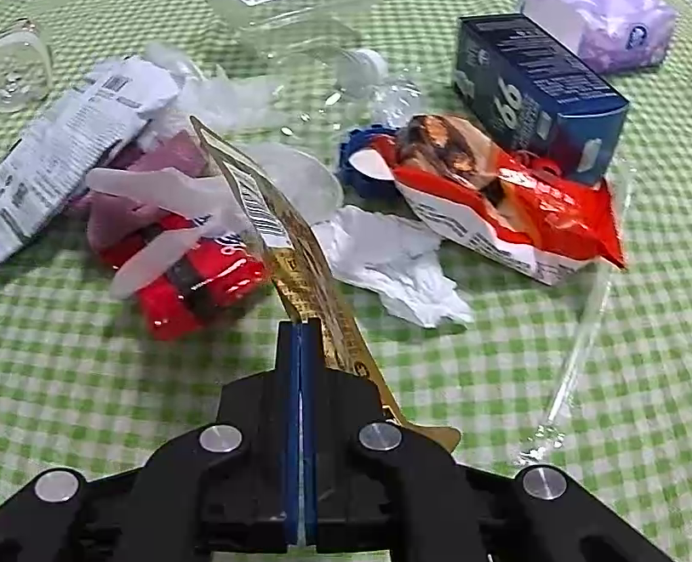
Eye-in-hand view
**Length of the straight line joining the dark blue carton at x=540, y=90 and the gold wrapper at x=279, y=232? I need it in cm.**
Approx. 19.6 cm

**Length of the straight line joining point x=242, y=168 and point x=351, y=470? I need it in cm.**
Approx. 11.0 cm

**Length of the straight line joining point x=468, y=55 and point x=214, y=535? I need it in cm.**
Approx. 33.8 cm

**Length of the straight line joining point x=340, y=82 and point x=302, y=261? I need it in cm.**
Approx. 25.3 cm

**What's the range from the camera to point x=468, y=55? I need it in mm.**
Approx. 330 mm

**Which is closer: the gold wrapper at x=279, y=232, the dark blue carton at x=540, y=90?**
The gold wrapper

